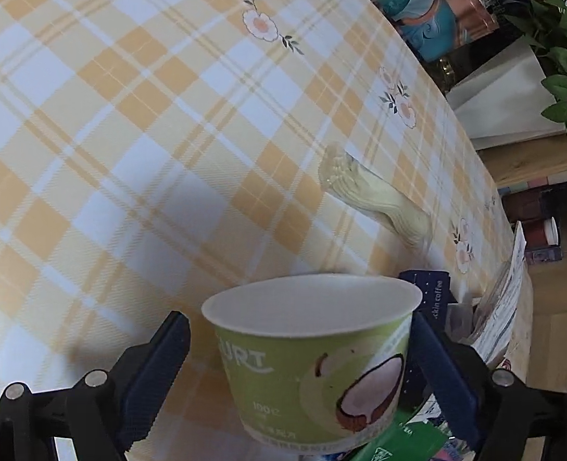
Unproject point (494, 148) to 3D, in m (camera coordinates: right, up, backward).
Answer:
(0.400, 0.155, -0.500)

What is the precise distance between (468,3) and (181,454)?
0.508 meters

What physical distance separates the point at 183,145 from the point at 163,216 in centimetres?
3.8

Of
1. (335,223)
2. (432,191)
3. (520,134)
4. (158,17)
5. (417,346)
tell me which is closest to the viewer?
(417,346)

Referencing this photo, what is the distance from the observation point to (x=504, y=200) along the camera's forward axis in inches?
23.20

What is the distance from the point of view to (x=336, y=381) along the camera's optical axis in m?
0.086

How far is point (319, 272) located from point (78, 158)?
0.144 metres

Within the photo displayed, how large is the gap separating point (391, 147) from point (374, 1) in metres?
0.246

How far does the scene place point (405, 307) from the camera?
9.7 centimetres

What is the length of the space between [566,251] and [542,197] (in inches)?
7.06

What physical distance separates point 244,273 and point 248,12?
0.180m

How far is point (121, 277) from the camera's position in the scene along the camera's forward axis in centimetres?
12.2

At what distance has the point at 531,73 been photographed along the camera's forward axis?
0.316 meters

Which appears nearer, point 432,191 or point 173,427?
point 173,427

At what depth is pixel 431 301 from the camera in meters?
0.206

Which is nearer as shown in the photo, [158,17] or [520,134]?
[158,17]

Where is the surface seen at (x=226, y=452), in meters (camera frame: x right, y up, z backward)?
(-0.030, -0.112, -0.132)

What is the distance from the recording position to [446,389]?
0.244 feet

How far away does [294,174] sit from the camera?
7.48 inches

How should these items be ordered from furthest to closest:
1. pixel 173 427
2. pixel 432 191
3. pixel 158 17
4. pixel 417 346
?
1. pixel 432 191
2. pixel 158 17
3. pixel 173 427
4. pixel 417 346

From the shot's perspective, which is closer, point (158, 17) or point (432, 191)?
point (158, 17)

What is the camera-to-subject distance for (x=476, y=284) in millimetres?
347

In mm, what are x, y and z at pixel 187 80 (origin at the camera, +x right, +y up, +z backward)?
(-53, 81, -156)
